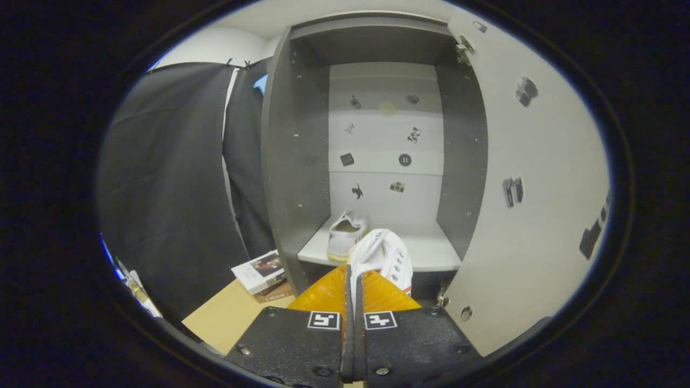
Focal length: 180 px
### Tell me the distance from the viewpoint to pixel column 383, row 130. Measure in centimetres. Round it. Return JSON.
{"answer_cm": 46}

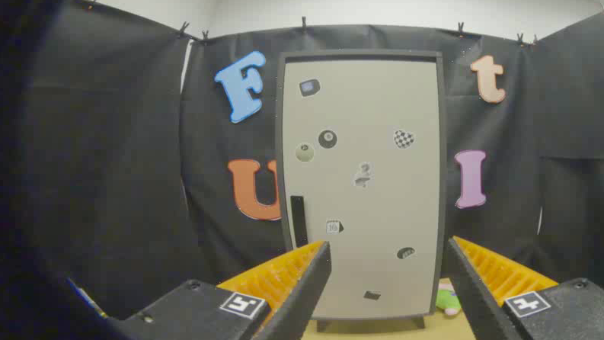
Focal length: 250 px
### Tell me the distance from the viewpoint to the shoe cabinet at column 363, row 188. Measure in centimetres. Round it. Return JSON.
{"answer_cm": 54}

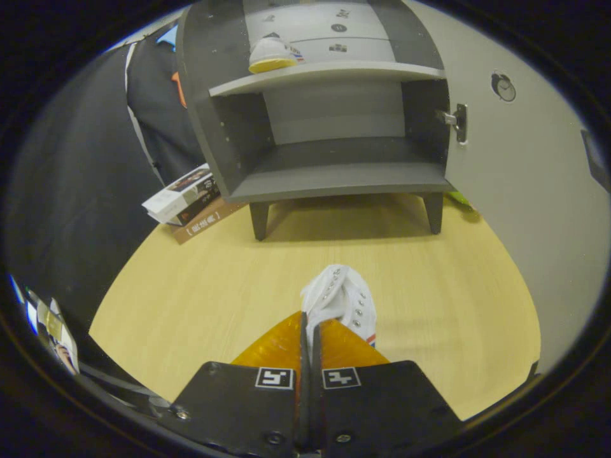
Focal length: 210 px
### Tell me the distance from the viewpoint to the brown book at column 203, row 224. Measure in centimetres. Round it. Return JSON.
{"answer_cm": 49}

